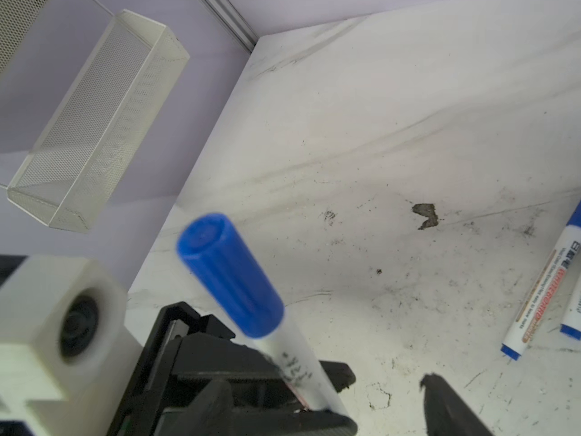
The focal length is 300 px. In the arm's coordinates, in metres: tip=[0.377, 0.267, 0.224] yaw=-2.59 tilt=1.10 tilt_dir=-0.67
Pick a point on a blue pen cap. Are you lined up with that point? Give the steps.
Blue pen cap: at (215, 255)
Spot straight below the gripper: (463, 400)
Gap right in the picture ~ 0.006 m (as if seen from straight overhead; perspective puts the point's pixel left of the landing spot)
Gap up in the picture ~ 0.025 m
Picture right, in the arm's axes = (cos(yaw), sin(yaw)) = (cos(-2.59), sin(-2.59)) = (-0.852, -0.524)
Picture up, in the arm's axes = (-sin(yaw), cos(yaw)) = (0.524, -0.852)
Move = gap right * picture right + gap up * picture up = 0.006 * (-0.852, -0.524) + 0.025 * (0.524, -0.852) = (0.008, -0.024) m
Target = tip + move = (0.377, 0.267) + (0.008, -0.024) = (0.385, 0.243) m
Length of the move = sqrt(0.008**2 + (-0.024)**2) = 0.025 m
Lined up (within 0.02 m)? 0.025 >= 0.02, so no
